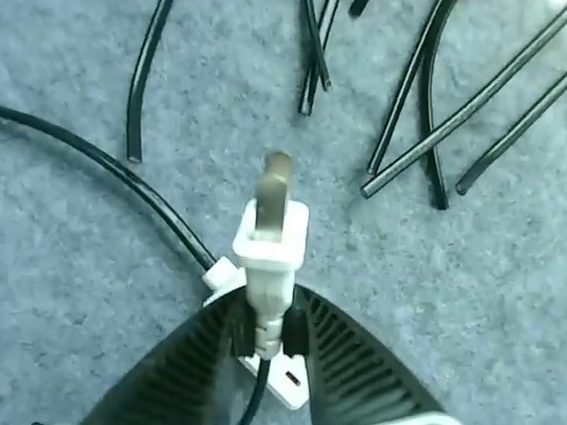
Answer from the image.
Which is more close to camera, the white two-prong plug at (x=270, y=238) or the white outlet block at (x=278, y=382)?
the white two-prong plug
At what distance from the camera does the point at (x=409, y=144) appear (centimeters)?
around 17.6 centimeters
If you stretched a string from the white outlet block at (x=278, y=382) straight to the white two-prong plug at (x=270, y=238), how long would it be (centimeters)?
around 9.1 centimeters
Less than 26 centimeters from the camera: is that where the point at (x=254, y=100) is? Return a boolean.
true
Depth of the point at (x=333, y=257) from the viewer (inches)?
around 6.9 inches
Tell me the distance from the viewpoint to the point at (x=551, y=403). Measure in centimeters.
around 17.6 centimeters
